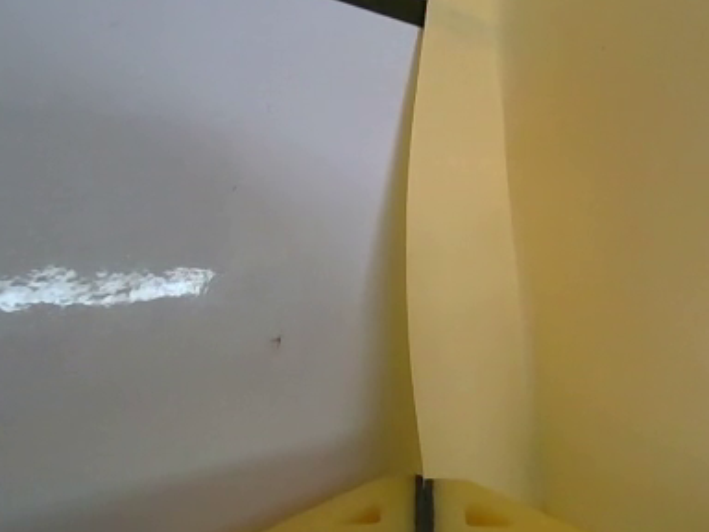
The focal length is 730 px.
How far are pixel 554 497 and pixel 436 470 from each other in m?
0.02

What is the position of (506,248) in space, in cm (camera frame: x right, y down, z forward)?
(2.3, -0.3, 10.8)

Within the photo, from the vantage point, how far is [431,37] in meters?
0.10

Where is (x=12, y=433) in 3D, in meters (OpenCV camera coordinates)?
(-0.029, 0.014, 0.065)

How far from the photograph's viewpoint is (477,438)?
0.10 meters

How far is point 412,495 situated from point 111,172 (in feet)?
0.16

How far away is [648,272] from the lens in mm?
102

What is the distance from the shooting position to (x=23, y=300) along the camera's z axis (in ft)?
0.21

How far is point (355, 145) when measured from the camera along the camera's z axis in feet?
0.30

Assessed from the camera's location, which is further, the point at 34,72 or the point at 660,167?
the point at 660,167

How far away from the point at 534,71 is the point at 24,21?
7.0cm

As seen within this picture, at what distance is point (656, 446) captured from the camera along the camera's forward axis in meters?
0.10

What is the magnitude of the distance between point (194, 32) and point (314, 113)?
1.7 centimetres

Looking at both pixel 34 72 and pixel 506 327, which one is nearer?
pixel 34 72

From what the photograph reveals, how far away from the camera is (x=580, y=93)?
104 mm

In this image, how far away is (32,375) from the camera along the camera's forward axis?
0.07 m

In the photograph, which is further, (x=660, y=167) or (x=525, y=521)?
(x=660, y=167)

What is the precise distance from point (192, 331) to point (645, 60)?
0.07 m

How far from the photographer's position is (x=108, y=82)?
2.71 inches

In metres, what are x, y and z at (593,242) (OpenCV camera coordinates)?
(0.035, -0.003, 0.105)

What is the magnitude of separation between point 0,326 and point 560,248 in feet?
0.24
